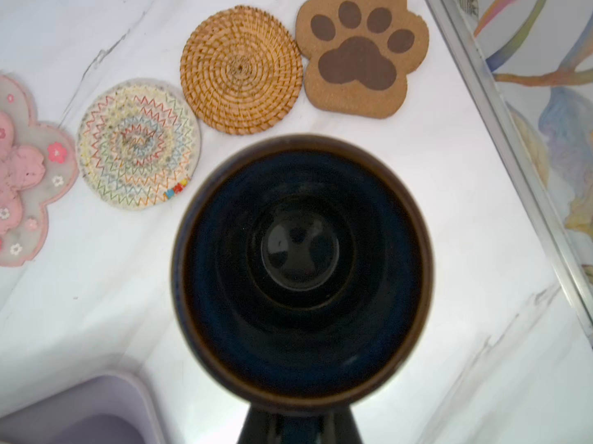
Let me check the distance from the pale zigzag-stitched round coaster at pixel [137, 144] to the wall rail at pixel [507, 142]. About 37.0 centimeters apart.
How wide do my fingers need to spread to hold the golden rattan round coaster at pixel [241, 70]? About 10.4 centimeters across.
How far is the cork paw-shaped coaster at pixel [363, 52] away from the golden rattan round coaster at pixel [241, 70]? Approximately 10.7 centimeters.
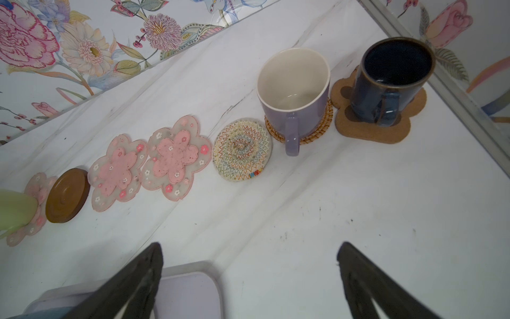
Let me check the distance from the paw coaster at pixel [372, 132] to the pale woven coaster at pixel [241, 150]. About 19.3 centimeters apart.
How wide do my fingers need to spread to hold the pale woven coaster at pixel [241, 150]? About 10.5 centimeters across.
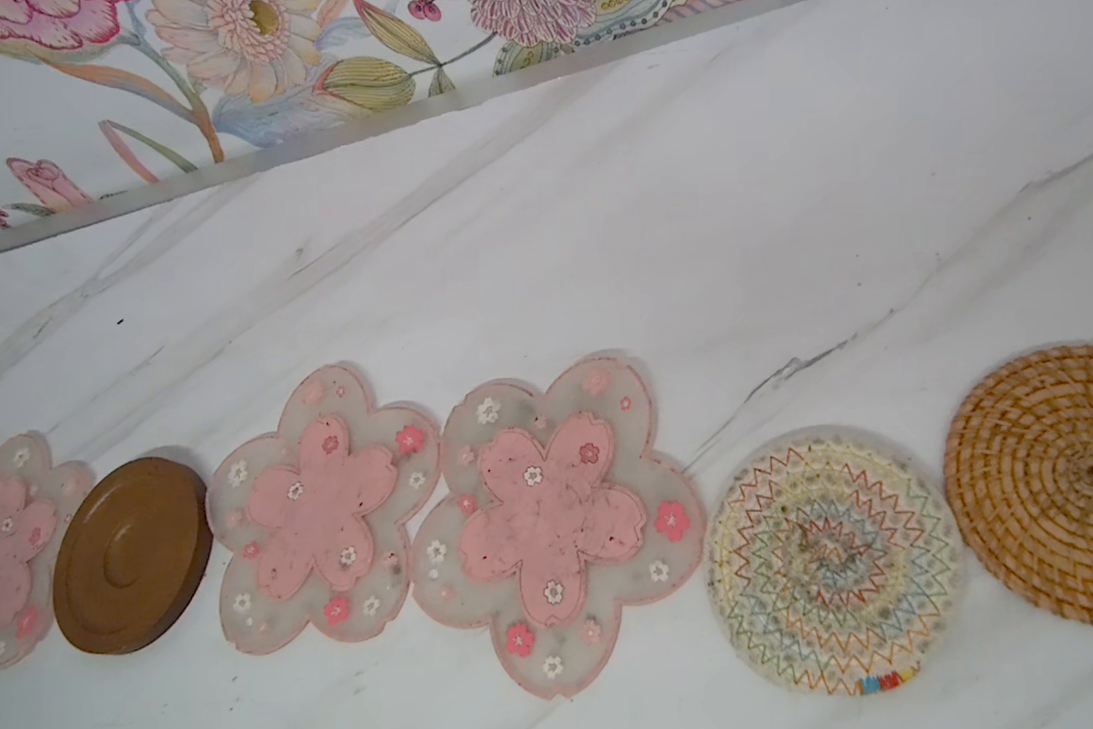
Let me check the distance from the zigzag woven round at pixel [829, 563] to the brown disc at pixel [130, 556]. About 39.9 centimeters apart.
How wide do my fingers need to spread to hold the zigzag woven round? About 10.2 centimeters across.
